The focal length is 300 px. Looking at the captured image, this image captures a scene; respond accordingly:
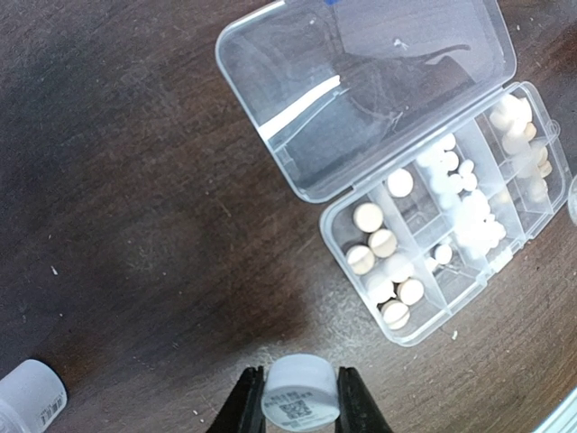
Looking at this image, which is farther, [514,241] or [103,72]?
[514,241]

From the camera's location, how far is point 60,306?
4.31 inches

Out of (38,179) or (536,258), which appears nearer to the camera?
(38,179)

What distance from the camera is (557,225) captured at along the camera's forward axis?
13.5 cm

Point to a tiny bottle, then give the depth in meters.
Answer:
(297, 406), 0.078 meters

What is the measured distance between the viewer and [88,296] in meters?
0.11

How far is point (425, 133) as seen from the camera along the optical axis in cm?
11.5

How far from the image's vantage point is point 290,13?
10.9 centimetres

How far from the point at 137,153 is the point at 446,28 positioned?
0.15 meters

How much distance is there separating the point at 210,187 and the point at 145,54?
0.07 metres

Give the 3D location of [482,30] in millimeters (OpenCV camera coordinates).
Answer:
(100, -105, 118)

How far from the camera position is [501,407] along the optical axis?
0.14 metres

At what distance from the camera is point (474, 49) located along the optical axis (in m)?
0.12

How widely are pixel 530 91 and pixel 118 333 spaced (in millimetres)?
239

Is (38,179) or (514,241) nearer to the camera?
(38,179)

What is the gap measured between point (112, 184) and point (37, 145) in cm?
4.9

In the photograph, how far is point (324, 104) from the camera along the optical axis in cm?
11.4

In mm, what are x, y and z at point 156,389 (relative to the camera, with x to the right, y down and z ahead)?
(-65, 76, 117)
